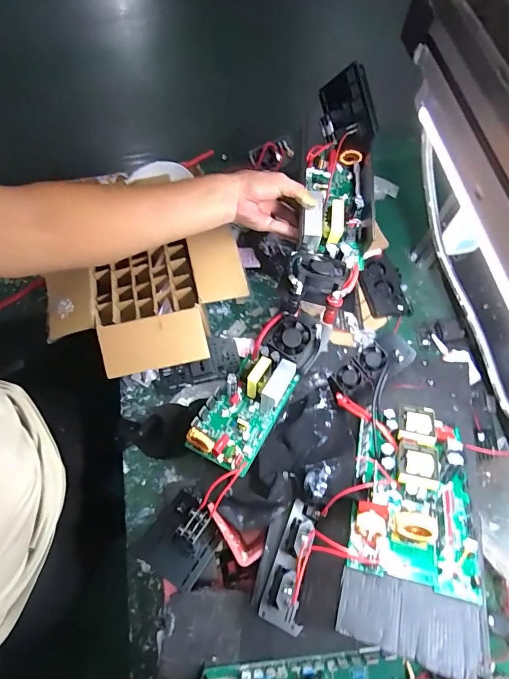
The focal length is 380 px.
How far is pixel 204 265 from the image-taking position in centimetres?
56.0

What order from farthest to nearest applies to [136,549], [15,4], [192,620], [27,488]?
[15,4], [136,549], [192,620], [27,488]

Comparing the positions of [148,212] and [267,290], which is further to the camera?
[267,290]

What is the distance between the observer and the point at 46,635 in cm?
54.7

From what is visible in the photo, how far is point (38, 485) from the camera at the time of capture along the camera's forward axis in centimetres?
42.1

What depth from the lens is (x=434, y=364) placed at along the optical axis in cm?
62.1

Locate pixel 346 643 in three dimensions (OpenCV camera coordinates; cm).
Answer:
(11.3, 37.0, 46.2)

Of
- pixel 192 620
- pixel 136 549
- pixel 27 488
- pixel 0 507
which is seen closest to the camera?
pixel 0 507

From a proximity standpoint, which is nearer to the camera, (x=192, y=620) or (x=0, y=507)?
(x=0, y=507)

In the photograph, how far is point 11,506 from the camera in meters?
0.368

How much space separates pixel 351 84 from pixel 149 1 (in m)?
1.022

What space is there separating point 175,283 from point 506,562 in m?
0.529

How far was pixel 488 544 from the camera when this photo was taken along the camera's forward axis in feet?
1.380

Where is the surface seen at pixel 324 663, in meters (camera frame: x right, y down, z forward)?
(0.083, 0.380, 0.445)

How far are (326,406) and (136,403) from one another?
1.014 ft

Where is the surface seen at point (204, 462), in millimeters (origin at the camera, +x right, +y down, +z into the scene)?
(-77, 191, 588)

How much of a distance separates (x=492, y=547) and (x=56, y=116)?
150.4 cm

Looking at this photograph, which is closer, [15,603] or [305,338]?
[15,603]

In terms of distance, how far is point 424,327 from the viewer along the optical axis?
668 mm

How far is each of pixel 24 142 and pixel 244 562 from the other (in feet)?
4.568

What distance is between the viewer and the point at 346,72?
51.9 centimetres

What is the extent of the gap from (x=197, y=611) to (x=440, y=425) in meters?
0.393

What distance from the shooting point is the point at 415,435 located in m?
0.483
